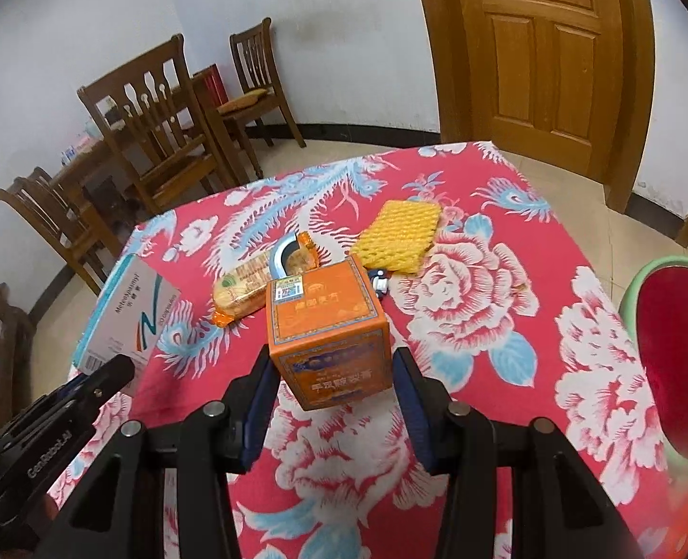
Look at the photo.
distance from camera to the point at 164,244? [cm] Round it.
Estimated at 35 cm.

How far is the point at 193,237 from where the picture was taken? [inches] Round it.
The depth is 13 in.

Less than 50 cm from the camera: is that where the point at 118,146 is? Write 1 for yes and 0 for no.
0

